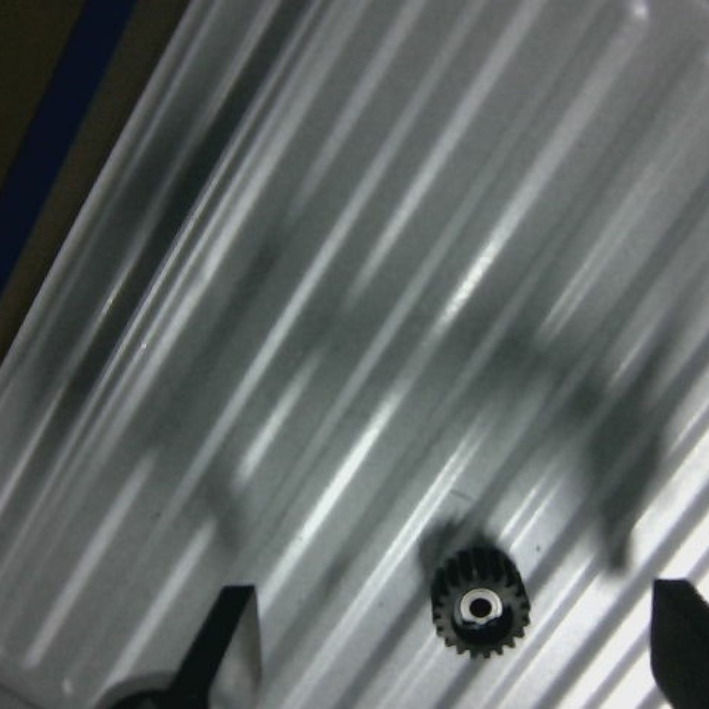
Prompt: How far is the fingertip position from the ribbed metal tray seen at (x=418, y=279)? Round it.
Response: Approx. 8 centimeters.

